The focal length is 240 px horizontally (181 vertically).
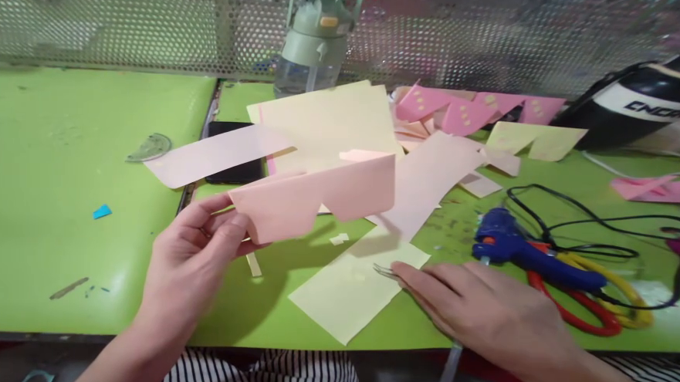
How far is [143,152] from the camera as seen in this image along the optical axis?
286 millimetres

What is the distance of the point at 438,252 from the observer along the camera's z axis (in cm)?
33.2

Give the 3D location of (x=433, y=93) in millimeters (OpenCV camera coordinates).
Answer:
(130, -195, 482)

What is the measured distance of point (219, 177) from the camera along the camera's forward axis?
30.3 cm

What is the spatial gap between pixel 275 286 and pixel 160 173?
23.4 centimetres

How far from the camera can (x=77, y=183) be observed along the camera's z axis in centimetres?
21.8

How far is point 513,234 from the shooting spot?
359mm

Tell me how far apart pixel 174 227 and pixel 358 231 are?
218mm

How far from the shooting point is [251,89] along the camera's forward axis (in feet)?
1.60

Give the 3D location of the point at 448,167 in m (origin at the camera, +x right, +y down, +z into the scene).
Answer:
(0.142, -0.040, 0.431)

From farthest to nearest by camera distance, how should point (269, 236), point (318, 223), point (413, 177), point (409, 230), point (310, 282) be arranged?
point (413, 177), point (409, 230), point (318, 223), point (310, 282), point (269, 236)

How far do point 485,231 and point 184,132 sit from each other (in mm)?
439

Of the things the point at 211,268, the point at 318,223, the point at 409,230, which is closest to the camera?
the point at 211,268

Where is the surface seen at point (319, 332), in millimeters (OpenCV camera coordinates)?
(-16, 169, 209)

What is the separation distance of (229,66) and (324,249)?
49.3cm

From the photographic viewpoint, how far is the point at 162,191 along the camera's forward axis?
0.832ft

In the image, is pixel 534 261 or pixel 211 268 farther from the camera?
pixel 534 261

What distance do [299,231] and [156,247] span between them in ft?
0.36

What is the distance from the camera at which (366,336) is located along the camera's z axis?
223 mm

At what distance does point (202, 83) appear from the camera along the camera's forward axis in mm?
450

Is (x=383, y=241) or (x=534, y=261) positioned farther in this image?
(x=534, y=261)

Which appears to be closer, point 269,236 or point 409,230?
point 269,236

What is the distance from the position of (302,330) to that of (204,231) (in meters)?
0.15
